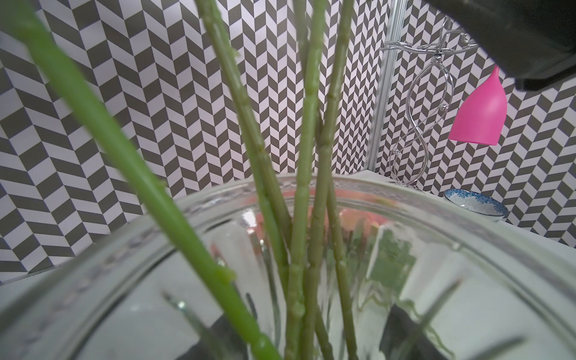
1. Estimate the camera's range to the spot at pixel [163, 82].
approximately 34.5 centimetres
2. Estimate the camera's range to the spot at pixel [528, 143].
approximately 48.5 centimetres
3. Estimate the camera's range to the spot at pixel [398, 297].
approximately 9.9 centimetres
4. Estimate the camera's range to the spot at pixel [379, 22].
approximately 60.5 centimetres
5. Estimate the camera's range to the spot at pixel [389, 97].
approximately 73.7 centimetres
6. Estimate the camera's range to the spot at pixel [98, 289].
approximately 6.4 centimetres
